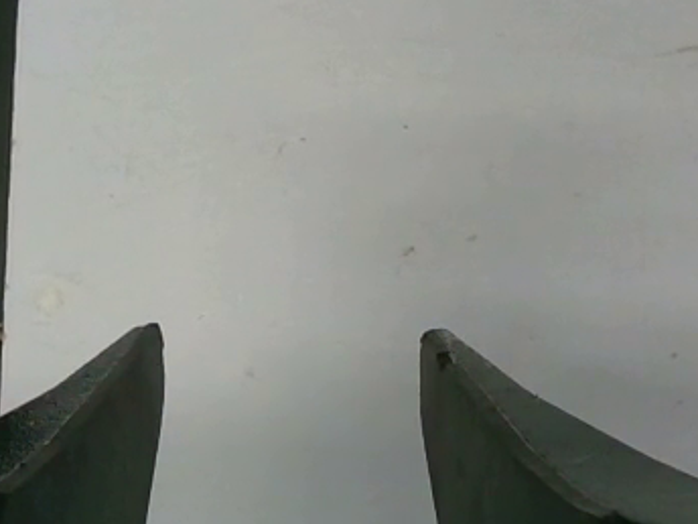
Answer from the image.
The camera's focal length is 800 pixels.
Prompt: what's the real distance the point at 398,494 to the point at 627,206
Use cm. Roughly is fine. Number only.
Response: 12

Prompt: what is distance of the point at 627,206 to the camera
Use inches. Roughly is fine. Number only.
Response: 10

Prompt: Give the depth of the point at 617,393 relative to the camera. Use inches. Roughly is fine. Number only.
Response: 10

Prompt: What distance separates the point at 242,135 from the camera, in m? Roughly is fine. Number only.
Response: 0.26

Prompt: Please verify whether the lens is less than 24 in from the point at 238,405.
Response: Yes

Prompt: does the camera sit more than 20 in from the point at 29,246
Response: No

